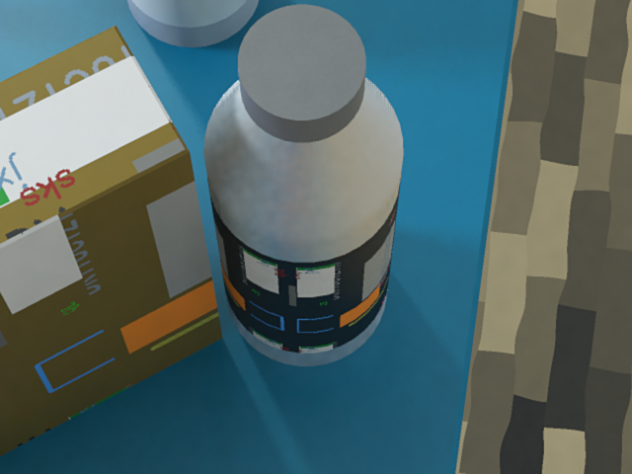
In this photo, of pixel (109, 247) and pixel (483, 387), the more distant one is pixel (483, 387).
Depth comparison of the bottle located at (304, 188) and pixel (402, 285): the farther is pixel (402, 285).
Pixel (483, 387) and the bottle located at (304, 188) sit about 1010 mm from each other.
Relative to the camera, pixel (335, 60) sits at a depth of 404 mm.
